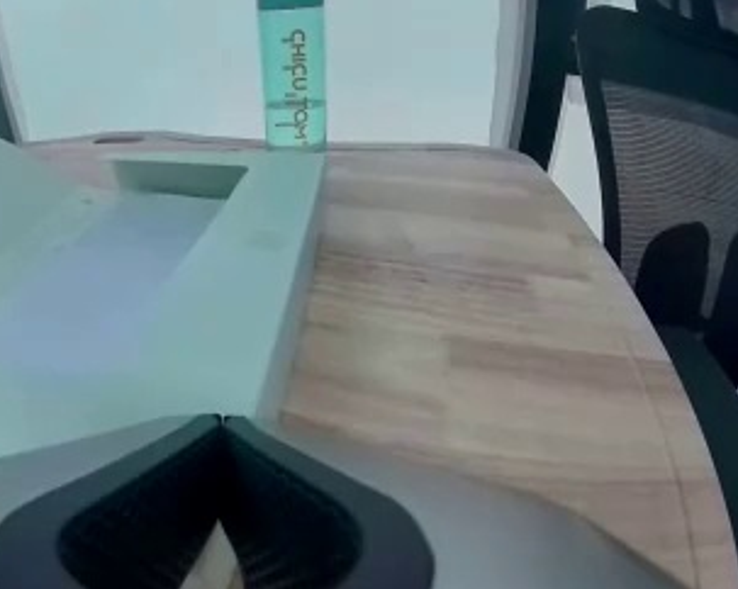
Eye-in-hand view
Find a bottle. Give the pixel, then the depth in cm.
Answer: (288, 71), 34.7 centimeters
